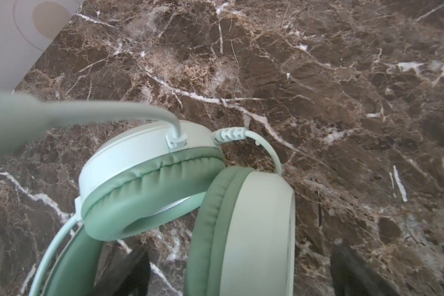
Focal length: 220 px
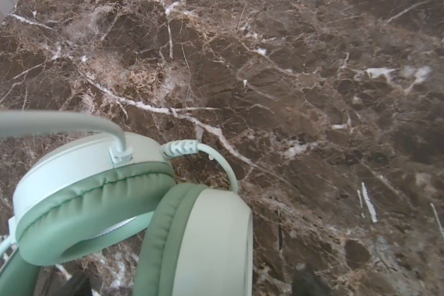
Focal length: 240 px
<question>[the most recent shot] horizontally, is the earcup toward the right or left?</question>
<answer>left</answer>
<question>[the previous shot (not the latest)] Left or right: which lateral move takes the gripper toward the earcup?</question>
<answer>left</answer>
